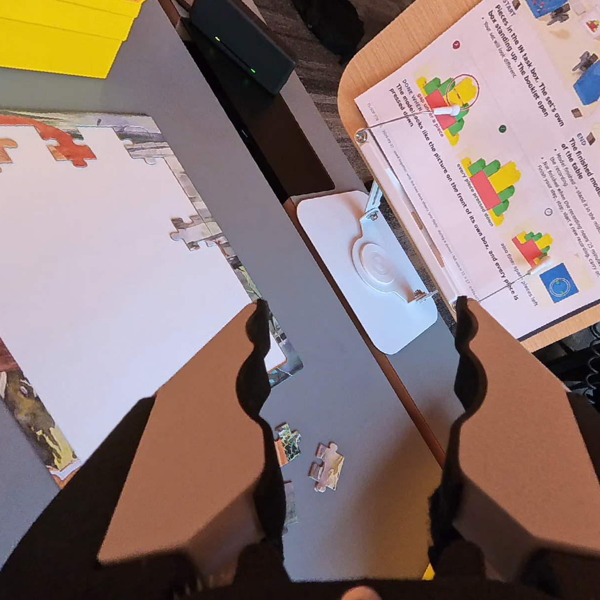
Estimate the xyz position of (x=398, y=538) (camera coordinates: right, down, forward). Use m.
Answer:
(0.106, 0.246, 0.384)

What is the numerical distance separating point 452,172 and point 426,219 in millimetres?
50

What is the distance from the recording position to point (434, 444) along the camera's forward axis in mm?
472

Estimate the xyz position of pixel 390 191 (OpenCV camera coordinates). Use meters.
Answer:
(0.096, -0.106, 0.394)

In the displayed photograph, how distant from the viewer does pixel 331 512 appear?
14.19 inches

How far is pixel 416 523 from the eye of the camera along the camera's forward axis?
0.402 meters

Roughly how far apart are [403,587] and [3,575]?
58 millimetres

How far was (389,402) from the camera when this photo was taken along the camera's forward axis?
0.459 m

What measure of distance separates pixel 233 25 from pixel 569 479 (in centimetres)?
61.6

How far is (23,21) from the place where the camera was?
0.365 metres

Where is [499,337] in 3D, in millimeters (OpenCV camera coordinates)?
(56, 10, 101)

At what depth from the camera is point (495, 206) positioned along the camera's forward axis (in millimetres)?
361

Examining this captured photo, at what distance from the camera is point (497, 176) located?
1.178ft

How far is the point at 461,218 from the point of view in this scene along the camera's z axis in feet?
1.231

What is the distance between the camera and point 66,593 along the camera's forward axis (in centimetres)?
5.9

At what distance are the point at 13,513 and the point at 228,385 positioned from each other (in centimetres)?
24.9
